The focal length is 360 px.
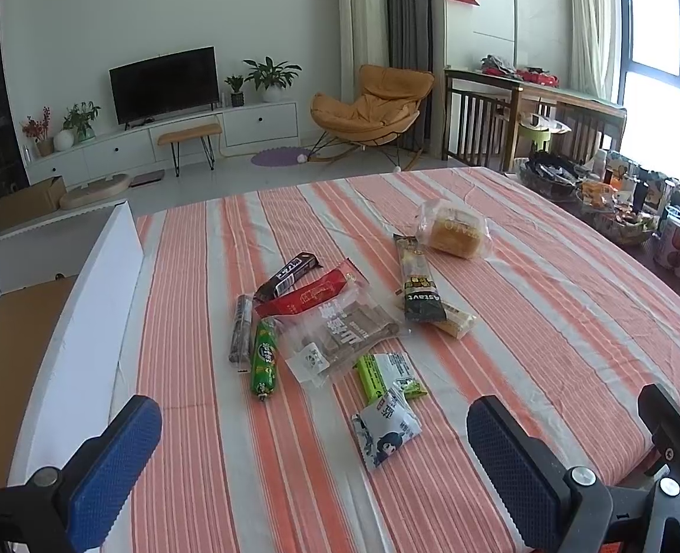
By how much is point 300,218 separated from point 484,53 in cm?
253.2

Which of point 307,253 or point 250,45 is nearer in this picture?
point 307,253

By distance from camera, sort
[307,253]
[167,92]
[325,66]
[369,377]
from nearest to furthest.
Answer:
[369,377] < [307,253] < [167,92] < [325,66]

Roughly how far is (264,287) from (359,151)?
2.35m

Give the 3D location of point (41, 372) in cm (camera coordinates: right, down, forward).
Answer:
(-22.7, 7.1, 20.1)

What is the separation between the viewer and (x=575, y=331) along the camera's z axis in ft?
1.22

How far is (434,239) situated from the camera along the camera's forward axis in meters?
0.50

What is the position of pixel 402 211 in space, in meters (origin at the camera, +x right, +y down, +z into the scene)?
(0.110, -0.114, 0.628)

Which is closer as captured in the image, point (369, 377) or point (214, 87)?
point (369, 377)

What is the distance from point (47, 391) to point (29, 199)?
9.337 ft

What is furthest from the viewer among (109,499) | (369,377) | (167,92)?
(167,92)

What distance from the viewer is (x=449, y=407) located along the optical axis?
300 millimetres

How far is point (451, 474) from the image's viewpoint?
245 mm

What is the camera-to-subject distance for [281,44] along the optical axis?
2.47 m

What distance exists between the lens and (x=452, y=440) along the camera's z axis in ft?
0.89

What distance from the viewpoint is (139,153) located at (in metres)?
2.39

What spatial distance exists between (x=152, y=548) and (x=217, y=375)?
6.99 inches

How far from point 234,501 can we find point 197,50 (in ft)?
9.77

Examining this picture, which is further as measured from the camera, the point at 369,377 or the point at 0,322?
the point at 0,322

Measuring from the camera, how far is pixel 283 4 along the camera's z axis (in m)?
2.29

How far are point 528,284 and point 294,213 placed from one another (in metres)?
0.40

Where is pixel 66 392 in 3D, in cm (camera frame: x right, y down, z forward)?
(-21.4, 9.0, 21.6)

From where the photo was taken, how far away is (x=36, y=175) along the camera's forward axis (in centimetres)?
211.6
